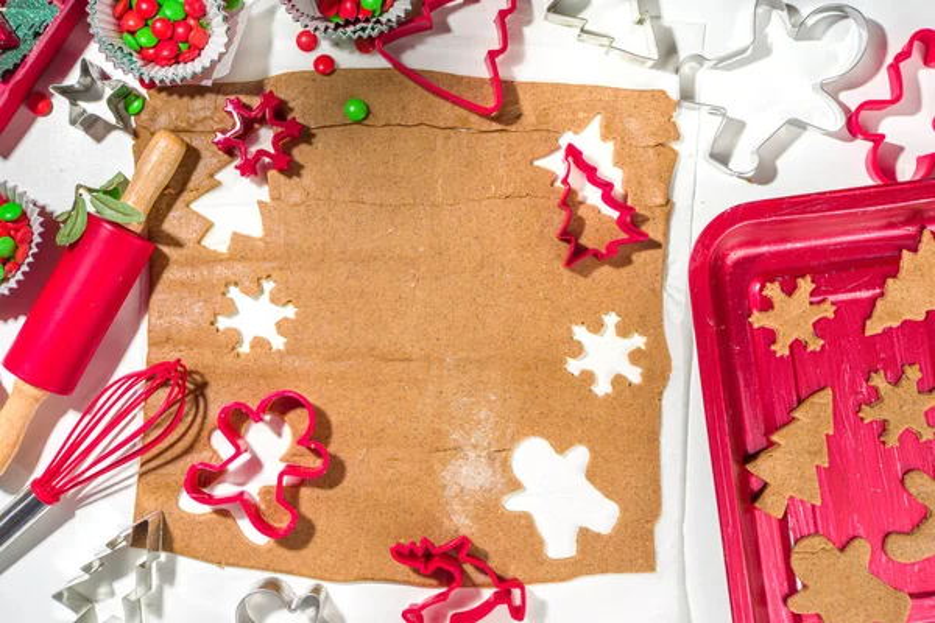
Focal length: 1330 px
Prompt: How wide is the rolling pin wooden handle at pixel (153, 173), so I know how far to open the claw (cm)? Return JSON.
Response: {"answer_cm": 1.9}

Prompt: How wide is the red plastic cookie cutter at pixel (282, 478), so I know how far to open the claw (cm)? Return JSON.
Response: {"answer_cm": 7.2}

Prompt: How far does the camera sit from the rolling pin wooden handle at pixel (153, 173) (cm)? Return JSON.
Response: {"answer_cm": 72.1}

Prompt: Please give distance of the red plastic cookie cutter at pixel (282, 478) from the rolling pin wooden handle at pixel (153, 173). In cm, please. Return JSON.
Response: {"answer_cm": 18.0}

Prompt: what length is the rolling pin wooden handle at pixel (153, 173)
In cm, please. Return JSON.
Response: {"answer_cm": 5.7}

